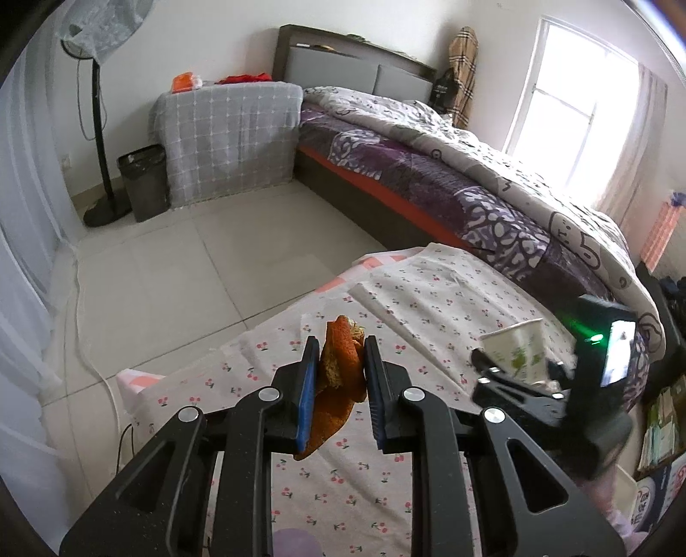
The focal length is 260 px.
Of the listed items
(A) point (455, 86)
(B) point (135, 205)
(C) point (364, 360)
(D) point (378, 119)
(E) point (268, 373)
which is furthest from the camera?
(A) point (455, 86)

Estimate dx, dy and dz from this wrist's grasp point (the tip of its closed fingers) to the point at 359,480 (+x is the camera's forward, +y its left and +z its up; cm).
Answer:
(9.5, -1.7, -18.1)

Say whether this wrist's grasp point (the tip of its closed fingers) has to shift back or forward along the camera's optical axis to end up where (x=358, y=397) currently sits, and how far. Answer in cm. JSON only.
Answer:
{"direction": "back", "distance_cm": 3.0}

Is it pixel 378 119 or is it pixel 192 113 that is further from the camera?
pixel 378 119

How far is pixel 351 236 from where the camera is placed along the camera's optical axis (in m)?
1.043

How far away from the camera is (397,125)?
38.11 inches

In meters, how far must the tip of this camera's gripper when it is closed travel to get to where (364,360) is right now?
0.028

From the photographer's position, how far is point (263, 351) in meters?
0.321

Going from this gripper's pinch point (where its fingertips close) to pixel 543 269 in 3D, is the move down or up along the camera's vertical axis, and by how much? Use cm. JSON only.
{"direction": "up", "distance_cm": 6.2}

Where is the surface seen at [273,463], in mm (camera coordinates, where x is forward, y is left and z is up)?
(225, 74, -194)

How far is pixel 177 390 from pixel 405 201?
2.566 feet

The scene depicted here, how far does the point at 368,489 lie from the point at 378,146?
0.979m

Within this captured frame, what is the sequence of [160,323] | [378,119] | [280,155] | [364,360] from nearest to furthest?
[364,360]
[160,323]
[378,119]
[280,155]

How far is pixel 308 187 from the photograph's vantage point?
1.281 meters

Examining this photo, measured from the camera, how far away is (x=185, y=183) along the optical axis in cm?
94.7

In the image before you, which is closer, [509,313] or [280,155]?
[509,313]

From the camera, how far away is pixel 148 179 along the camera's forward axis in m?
0.801

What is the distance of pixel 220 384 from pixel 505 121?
2.951 m

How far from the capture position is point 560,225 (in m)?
0.565

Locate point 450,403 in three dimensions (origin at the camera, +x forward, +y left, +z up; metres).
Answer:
(0.310, -0.146, -0.167)

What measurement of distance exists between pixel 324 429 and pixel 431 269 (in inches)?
18.10

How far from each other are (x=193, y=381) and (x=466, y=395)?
0.365 meters

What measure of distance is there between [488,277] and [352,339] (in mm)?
522

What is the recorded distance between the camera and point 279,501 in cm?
19.4

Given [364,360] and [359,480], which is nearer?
[364,360]

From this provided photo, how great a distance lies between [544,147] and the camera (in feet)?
5.790

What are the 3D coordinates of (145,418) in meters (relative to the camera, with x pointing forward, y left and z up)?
(0.217, 0.236, -0.166)
